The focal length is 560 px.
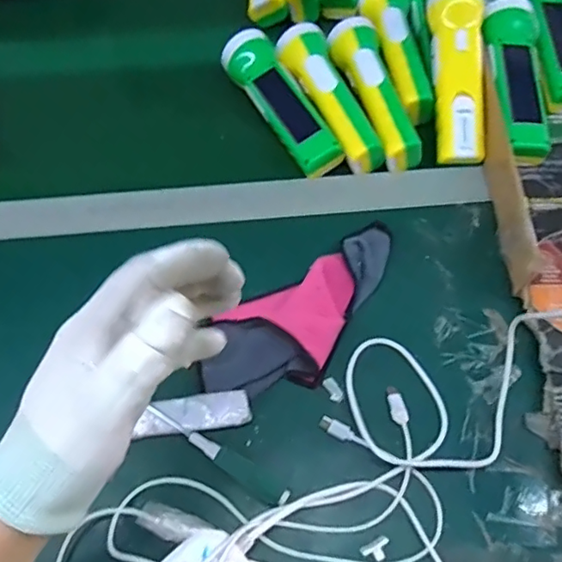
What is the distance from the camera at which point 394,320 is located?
46.2 centimetres

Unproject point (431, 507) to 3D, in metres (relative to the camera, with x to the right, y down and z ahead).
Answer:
(0.107, 0.160, 0.397)

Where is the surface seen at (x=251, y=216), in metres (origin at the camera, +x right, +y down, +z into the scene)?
(-0.028, -0.061, 0.525)

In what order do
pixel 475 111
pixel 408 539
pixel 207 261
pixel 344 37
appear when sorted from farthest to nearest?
pixel 344 37 → pixel 475 111 → pixel 408 539 → pixel 207 261

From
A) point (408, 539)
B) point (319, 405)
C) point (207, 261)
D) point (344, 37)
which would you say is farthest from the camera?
point (344, 37)

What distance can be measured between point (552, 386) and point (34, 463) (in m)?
0.36

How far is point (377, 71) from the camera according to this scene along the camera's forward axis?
546mm

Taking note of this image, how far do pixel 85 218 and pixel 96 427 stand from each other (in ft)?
1.11

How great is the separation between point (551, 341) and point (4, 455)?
1.270 ft

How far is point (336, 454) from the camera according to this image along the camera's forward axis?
1.365 ft

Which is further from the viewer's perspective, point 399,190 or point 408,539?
point 399,190

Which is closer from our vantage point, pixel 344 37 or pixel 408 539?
pixel 408 539

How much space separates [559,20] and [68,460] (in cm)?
60.1

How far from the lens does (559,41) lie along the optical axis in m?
0.55

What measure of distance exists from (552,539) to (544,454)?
0.189ft

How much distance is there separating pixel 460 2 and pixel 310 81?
0.16 m

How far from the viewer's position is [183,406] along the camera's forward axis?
0.43m

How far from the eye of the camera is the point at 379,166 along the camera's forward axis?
1.763ft

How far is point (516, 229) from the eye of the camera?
459mm

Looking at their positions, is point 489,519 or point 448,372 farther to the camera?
point 448,372

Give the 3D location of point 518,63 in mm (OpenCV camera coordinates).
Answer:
(224, -205, 530)

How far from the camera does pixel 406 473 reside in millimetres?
401

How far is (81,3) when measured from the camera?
2.343 feet
